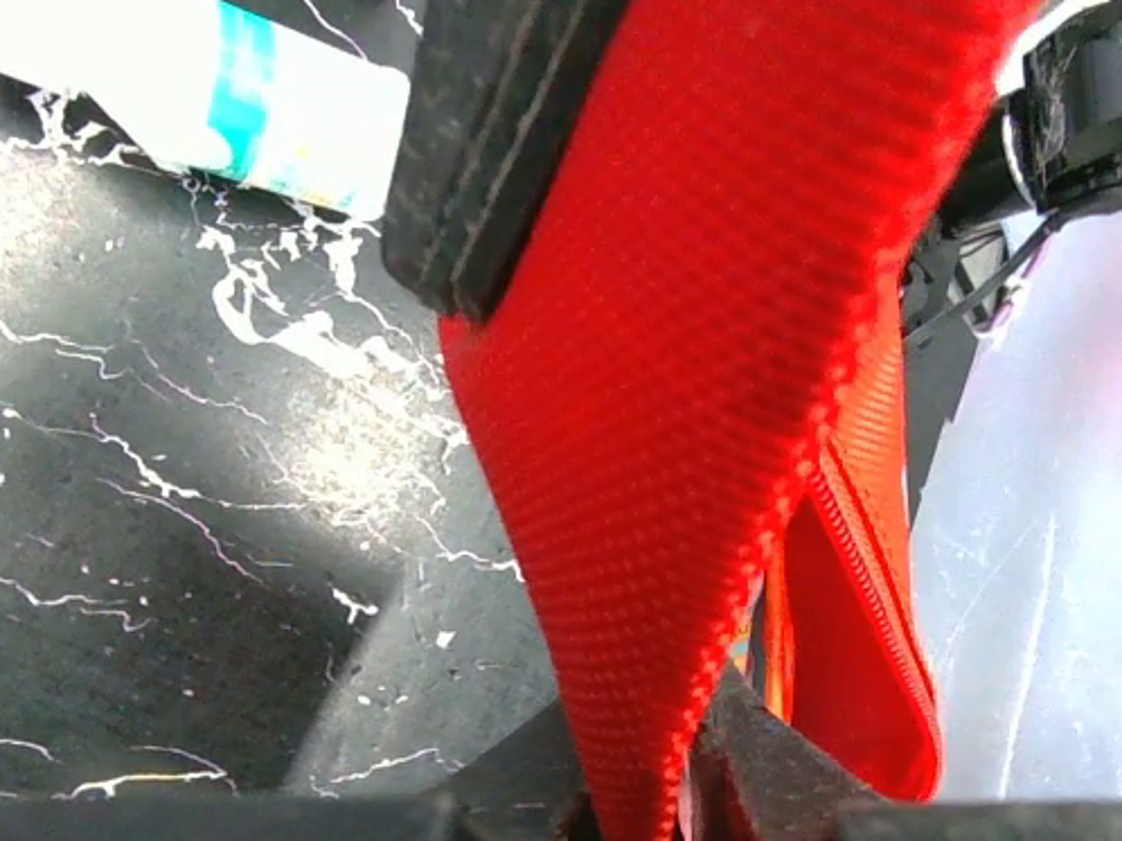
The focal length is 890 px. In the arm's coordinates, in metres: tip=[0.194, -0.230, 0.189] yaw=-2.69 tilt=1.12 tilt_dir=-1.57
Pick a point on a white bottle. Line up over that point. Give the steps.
White bottle: at (215, 89)
Where the gripper would land: (306, 630)
Error right in the image ≈ -0.044 m
Error up in the image ≈ 0.140 m
Image right, in the arm's axes = (cos(yaw), sin(yaw)) = (cos(-2.69), sin(-2.69)) = (-0.900, -0.436)
Image up, in the arm's axes = (-sin(yaw), cos(yaw)) = (0.436, -0.900)
Move = error right × image right + error up × image up = -0.044 × (-0.900, -0.436) + 0.140 × (0.436, -0.900) = (0.101, -0.107) m
Goal = tip + move = (0.194, -0.230) + (0.101, -0.107) = (0.295, -0.337) m
Distance to move = √(0.101² + (-0.107)²) = 0.147 m
Lined up before the move (within 0.02 m)? 0.147 ≥ 0.02, so no
